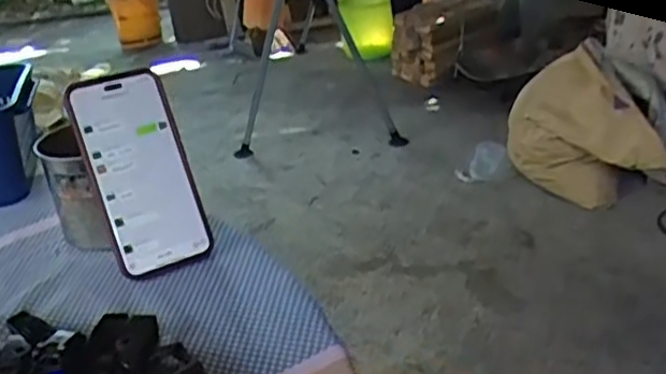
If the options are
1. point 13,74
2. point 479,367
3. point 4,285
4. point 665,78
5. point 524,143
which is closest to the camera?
point 4,285

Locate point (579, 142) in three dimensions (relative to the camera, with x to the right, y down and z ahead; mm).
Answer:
(762, -138, 2156)

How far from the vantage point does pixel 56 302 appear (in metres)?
0.529

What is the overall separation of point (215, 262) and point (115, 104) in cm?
15.0

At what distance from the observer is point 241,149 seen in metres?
2.880

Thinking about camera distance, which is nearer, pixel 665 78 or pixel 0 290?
pixel 0 290

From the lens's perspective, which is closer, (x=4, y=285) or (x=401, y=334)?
(x=4, y=285)

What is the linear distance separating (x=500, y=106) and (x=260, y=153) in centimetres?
96.5

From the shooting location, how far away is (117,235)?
545 mm

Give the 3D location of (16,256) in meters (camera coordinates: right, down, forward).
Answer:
(-0.270, 0.059, 0.596)

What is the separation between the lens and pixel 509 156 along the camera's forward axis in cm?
248.3

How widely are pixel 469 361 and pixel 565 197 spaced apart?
0.878 meters

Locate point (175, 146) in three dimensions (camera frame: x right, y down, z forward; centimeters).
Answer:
(-12.9, -3.3, 57.1)

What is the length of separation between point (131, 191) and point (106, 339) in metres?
0.133

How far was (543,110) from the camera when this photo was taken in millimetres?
2307

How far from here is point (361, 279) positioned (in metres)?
1.918

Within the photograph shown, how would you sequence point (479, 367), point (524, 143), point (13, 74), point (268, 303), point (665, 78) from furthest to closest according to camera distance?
point (524, 143)
point (665, 78)
point (479, 367)
point (13, 74)
point (268, 303)

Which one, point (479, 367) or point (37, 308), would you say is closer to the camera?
point (37, 308)

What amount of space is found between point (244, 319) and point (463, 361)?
3.855 feet

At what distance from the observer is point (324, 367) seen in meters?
0.446

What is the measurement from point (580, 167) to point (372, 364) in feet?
3.350

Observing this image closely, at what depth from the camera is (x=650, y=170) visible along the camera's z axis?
2.180 m

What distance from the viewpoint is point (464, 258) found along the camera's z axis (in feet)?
6.599
